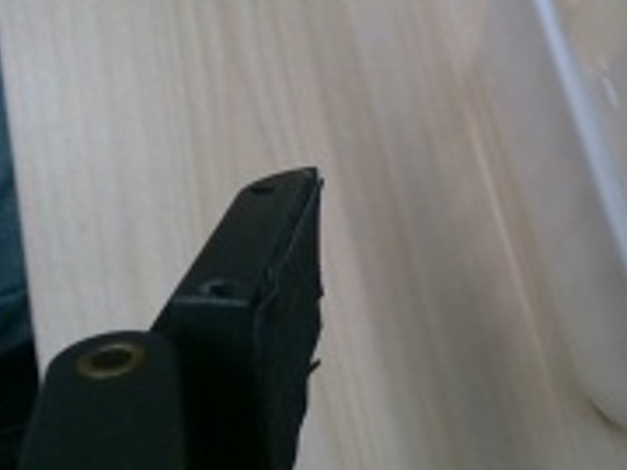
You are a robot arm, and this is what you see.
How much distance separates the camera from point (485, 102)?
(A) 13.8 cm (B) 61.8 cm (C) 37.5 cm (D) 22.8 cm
(D)
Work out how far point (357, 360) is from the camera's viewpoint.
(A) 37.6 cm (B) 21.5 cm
(B)
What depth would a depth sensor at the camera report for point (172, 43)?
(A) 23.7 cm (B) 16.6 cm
(A)
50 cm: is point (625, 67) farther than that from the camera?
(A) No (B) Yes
(A)
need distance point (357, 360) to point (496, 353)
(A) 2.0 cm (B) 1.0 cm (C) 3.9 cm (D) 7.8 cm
(C)
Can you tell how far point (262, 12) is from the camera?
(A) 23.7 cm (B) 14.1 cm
(A)
